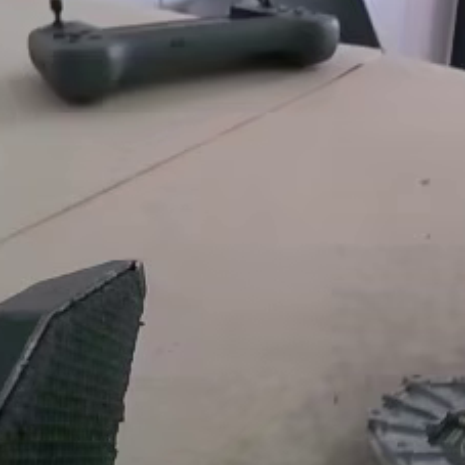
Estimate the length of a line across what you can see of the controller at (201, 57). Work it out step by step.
Real size ≈ 19.5 cm
Edges: (29, 49), (315, 63)
Size in pixels = √((315 − 29)² + (63 − 49)²) = 286 px
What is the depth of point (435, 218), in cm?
37.2
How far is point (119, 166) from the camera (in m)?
0.397
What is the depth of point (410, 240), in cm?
35.2
